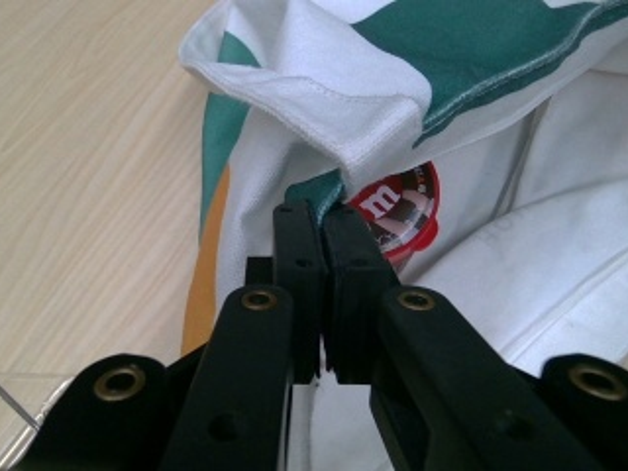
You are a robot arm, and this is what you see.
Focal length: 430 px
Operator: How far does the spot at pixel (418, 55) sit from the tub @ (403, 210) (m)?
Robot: 0.060 m
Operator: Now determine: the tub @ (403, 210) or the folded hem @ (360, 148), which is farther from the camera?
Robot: the tub
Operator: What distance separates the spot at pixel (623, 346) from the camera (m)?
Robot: 0.209 m
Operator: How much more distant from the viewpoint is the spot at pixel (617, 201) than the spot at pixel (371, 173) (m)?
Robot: 0.112 m
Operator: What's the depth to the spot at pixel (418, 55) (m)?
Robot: 0.164 m
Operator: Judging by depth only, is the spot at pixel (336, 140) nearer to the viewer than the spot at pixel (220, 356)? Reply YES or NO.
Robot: NO
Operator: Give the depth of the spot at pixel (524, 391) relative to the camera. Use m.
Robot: 0.055 m
